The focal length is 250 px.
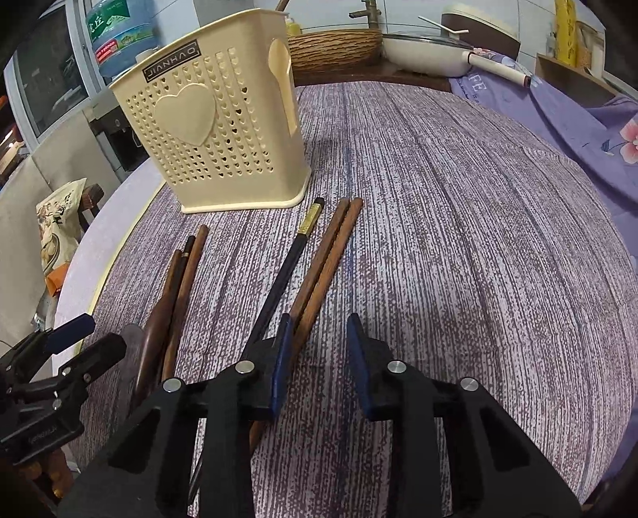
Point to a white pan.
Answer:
[431,55]

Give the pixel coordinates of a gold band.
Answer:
(309, 218)

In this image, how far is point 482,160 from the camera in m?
0.212

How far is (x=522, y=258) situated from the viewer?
134 mm

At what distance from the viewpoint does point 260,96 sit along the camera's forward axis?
0.412 feet

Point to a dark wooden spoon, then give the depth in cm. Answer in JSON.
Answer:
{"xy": [153, 334], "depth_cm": 12.7}

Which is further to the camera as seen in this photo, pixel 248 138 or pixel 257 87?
pixel 248 138

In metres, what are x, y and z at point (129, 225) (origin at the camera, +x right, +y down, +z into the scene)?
(-0.236, -0.039, 0.238)

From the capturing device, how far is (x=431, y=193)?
184mm

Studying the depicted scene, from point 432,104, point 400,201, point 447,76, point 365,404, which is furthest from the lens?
point 447,76

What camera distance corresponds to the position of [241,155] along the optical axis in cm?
16.7

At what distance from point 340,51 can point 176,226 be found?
0.686 metres

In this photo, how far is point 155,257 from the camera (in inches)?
7.60

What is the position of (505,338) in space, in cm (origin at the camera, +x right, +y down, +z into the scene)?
(10.7, 4.7, 10.6)

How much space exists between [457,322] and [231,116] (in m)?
0.190

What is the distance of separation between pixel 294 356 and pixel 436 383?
0.254 feet

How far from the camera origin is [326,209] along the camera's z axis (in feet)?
0.630

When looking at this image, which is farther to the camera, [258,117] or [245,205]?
[245,205]

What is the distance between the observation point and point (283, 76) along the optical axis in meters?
0.141

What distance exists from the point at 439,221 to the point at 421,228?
0.016 m

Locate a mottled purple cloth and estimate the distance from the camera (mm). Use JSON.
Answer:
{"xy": [458, 239], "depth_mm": 154}
